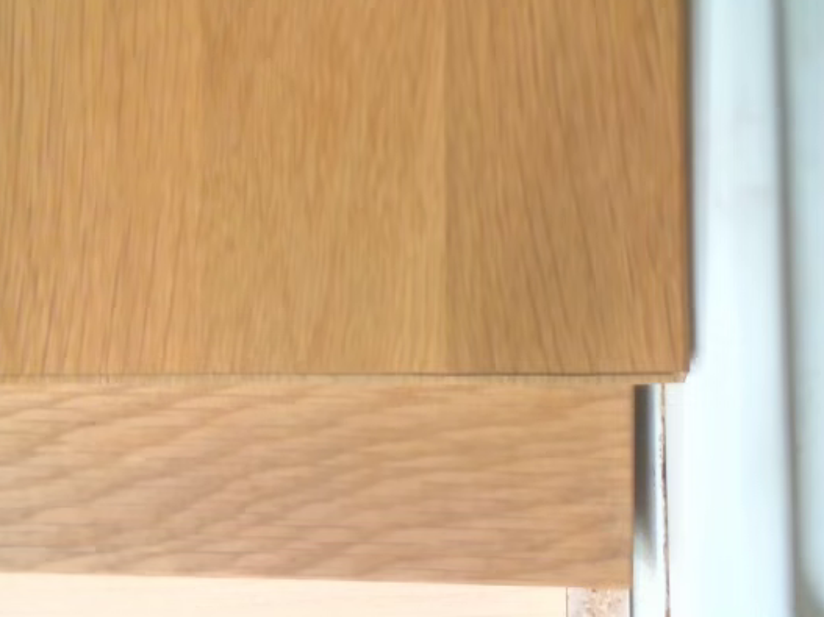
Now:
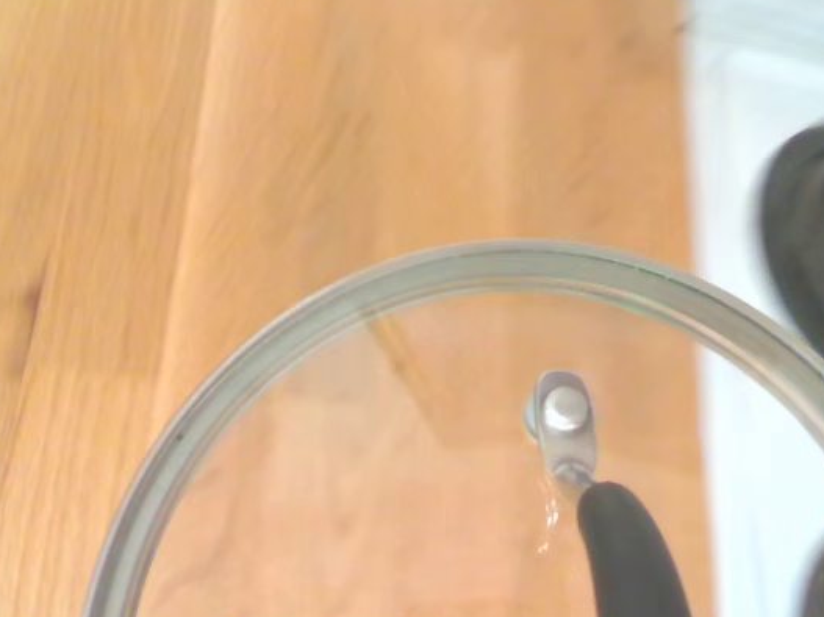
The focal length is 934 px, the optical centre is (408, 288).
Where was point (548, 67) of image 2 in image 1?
out of view
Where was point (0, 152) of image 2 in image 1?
out of view
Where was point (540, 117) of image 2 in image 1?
out of view
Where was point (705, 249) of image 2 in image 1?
out of view
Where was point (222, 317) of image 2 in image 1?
out of view
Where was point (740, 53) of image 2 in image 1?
out of view
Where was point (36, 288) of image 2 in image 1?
out of view
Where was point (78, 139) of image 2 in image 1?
out of view
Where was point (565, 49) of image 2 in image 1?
out of view
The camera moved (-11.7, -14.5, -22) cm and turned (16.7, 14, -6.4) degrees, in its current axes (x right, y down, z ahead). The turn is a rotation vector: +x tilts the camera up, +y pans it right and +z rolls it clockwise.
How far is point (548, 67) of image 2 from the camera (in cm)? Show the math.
In image 1: out of view, so can't triangulate
Estimated depth ≈ 50.6 cm
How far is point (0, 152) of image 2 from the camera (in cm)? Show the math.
In image 1: out of view, so can't triangulate
Estimated depth ≈ 40.5 cm
